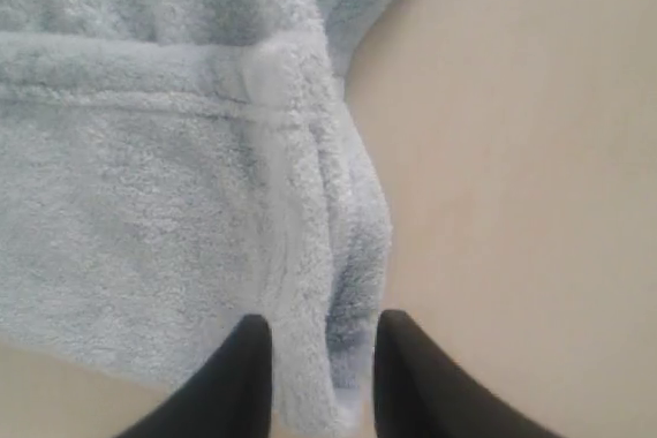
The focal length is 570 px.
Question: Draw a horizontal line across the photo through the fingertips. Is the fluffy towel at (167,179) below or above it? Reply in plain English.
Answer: In the photo, the fluffy towel at (167,179) is above the fingertips.

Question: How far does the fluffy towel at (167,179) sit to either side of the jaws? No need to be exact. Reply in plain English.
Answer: Measured sideways from the fingers, the position of the fluffy towel at (167,179) is 5 centimeters to the left.

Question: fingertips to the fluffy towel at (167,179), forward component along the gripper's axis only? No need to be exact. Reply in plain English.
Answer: Projected onto the approach axis, the distance from the fingertips to the fluffy towel at (167,179) comes to 8 centimeters.

